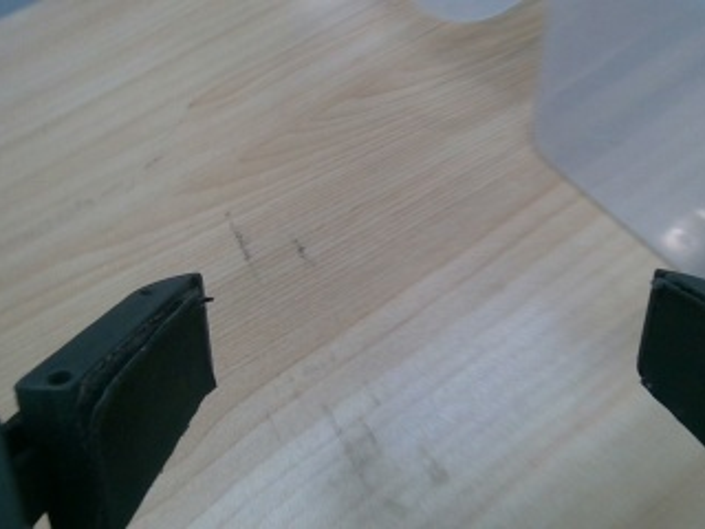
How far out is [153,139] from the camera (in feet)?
0.825

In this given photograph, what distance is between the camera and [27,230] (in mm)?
236

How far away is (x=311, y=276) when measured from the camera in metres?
0.193

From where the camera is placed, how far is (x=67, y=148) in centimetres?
26.1

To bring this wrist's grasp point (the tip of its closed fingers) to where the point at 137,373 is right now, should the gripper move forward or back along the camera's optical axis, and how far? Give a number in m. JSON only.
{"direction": "back", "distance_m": 0.043}

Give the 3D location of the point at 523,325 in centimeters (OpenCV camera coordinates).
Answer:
(6.1, 2.2, 16.7)

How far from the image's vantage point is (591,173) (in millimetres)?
192

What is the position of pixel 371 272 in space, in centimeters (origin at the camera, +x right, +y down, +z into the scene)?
(0.8, 0.3, 18.9)

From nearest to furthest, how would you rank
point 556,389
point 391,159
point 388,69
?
point 556,389
point 391,159
point 388,69

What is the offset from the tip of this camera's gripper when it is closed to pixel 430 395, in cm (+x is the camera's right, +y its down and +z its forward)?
(1.2, 3.7, 4.9)

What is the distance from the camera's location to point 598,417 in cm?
14.8

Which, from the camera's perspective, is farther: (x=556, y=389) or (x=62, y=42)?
(x=62, y=42)

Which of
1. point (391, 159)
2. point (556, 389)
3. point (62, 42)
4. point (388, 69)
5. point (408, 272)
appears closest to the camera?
point (556, 389)

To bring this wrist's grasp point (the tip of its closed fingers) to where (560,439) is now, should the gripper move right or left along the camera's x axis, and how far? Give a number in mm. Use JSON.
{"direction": "right", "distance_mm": 51}

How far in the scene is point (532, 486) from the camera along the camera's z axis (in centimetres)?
14.3

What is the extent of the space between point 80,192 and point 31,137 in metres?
0.062

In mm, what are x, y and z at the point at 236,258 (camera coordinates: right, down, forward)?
(-48, -2, 204)

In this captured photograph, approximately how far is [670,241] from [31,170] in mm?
301

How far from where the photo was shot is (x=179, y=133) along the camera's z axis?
0.250 meters

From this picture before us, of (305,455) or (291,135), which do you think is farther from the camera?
(291,135)

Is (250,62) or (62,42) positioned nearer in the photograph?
(250,62)

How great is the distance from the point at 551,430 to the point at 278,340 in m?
0.100

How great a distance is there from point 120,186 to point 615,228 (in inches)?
8.84

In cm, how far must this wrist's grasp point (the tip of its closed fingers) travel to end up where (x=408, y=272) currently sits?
7.4

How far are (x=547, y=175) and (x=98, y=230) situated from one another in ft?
0.666

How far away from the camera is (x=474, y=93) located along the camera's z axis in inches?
8.87

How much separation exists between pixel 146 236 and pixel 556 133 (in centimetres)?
18.8
